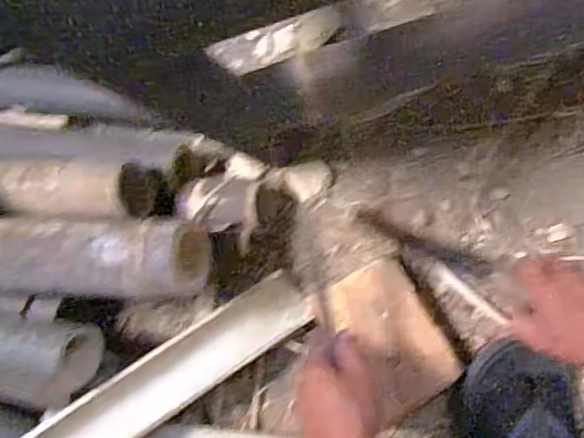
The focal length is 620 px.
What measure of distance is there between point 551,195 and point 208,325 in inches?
16.96

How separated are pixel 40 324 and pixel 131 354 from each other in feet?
0.361

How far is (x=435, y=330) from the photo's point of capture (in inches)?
25.87

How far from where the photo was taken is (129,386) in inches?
29.44

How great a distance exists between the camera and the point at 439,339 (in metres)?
0.656

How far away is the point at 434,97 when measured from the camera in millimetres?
694

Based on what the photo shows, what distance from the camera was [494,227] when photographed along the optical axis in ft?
2.183

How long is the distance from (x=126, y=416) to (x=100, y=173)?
28.1 centimetres

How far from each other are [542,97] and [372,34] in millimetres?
218

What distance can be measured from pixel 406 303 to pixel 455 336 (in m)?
0.075

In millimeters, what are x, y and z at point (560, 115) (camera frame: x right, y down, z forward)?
(300, -117, 649)

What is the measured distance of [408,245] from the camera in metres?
0.705

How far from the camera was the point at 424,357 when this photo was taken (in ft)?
2.166

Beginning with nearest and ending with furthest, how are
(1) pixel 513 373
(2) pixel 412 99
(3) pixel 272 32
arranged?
1. (1) pixel 513 373
2. (2) pixel 412 99
3. (3) pixel 272 32

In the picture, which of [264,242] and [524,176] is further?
[264,242]

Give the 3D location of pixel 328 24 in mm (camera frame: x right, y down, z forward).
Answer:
(50, -231, 754)

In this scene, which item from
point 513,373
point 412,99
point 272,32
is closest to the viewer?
point 513,373

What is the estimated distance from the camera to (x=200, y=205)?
2.417 ft

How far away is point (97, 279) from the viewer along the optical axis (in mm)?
709

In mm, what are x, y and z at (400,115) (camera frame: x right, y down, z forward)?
(130, -120, 711)

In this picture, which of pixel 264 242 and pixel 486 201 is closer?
pixel 486 201

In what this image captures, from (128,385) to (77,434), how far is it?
0.231 ft

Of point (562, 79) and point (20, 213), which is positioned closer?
point (562, 79)
